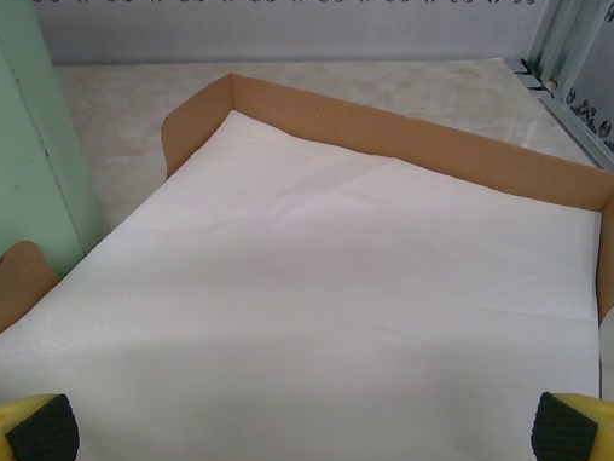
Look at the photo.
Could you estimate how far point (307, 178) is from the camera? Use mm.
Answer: Somewhere near 245 mm.
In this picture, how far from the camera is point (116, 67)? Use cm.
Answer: Looks like 38.8 cm.
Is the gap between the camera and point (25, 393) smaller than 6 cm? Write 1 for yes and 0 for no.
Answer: 0
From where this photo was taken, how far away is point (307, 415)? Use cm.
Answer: The camera is 15.5 cm from point (307, 415).
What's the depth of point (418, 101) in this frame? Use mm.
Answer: Looks like 369 mm.
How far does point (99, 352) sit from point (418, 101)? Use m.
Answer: Roughly 0.295 m.
